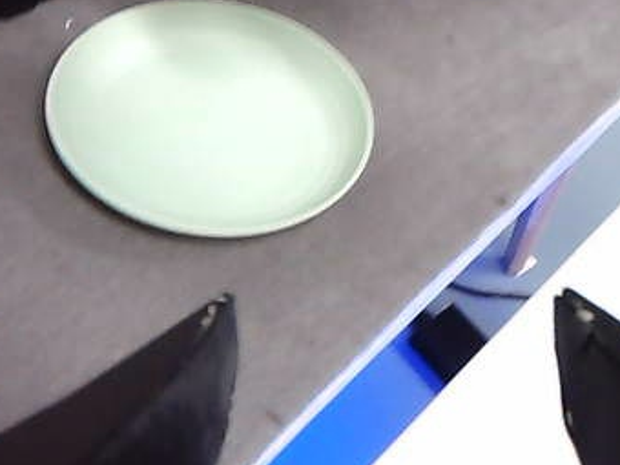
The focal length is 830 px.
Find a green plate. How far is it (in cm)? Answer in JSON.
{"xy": [206, 115], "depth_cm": 53.8}
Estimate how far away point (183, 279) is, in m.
0.464
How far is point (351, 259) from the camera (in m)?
0.502
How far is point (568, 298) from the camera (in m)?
0.132
